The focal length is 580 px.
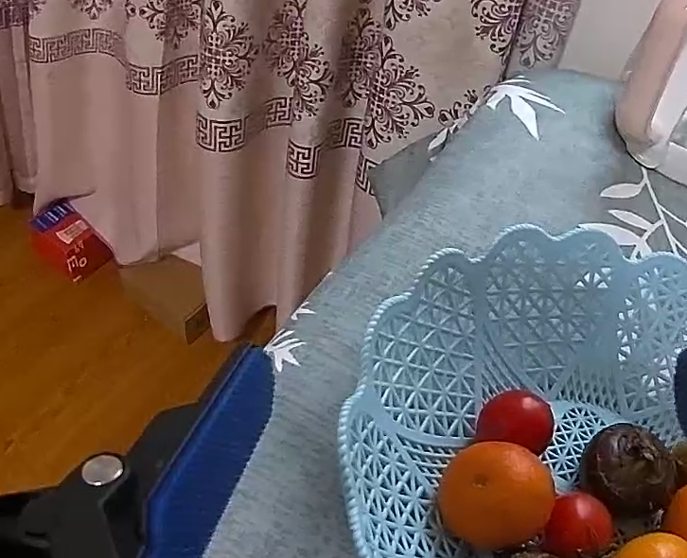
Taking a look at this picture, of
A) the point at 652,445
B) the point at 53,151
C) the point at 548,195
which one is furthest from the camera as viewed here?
the point at 53,151

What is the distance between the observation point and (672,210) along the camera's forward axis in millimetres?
358

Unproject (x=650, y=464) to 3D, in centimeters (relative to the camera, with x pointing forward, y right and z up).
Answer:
(19.3, 11.2, -7.5)

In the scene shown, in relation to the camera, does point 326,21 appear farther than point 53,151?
No

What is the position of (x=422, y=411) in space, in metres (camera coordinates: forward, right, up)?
(0.210, 0.028, -0.049)

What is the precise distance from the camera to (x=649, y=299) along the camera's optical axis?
24.3 cm

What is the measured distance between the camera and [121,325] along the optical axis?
113.2 centimetres

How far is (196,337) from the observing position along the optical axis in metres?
1.140

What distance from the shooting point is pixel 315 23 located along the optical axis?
0.652m

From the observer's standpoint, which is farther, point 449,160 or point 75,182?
point 75,182

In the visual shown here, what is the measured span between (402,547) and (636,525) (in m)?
0.095

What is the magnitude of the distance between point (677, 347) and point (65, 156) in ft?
3.930

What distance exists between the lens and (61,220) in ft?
3.947

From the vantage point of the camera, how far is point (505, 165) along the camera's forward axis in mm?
359

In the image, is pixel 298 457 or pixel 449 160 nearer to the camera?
pixel 298 457

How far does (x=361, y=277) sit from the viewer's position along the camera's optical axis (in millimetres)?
284

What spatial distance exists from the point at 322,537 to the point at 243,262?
0.807 meters

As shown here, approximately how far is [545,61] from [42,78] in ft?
3.011

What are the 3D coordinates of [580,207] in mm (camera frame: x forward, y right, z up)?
(342, 148, 43)

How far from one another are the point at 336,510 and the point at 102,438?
88.8 centimetres

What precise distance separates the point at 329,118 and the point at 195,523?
0.711 meters

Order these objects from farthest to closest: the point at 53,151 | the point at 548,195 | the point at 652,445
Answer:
the point at 53,151 → the point at 548,195 → the point at 652,445

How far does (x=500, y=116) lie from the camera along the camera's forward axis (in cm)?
41.8
